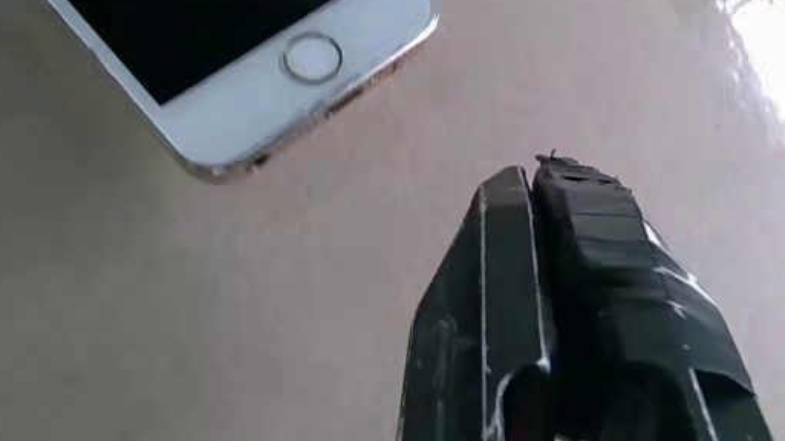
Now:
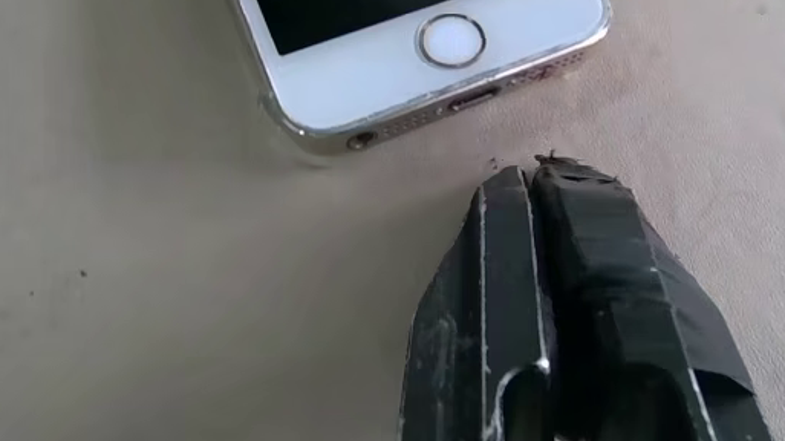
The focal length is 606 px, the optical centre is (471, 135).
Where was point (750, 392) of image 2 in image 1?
on the gripper
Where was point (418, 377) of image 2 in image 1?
on the gripper
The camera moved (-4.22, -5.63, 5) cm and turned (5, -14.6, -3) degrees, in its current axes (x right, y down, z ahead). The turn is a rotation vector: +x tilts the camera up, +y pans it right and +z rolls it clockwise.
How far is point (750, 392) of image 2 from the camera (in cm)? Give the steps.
Match in image 1: it moves with the camera, so can't triangulate
Depth by eye ≈ 5.7 cm
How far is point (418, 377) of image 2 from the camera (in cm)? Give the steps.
Match in image 1: it moves with the camera, so can't triangulate
Depth by eye ≈ 5.8 cm
